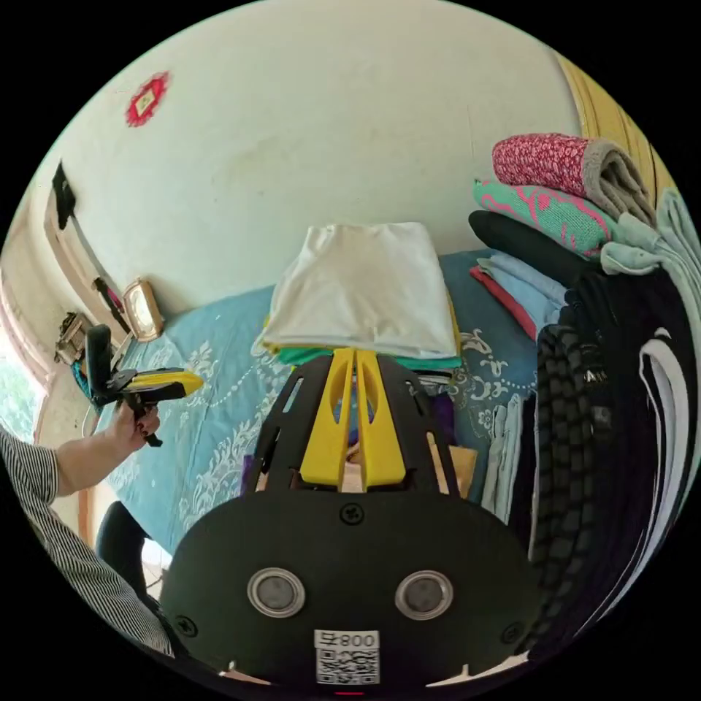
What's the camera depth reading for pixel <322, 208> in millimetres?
615 millimeters
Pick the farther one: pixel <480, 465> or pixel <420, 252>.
pixel <420, 252>
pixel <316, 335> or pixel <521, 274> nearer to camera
pixel <316, 335>
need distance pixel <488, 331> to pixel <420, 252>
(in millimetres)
253 millimeters
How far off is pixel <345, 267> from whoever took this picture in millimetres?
355 millimeters
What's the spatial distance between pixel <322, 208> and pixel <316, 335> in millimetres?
585 millimeters
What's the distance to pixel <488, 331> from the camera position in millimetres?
442 millimeters
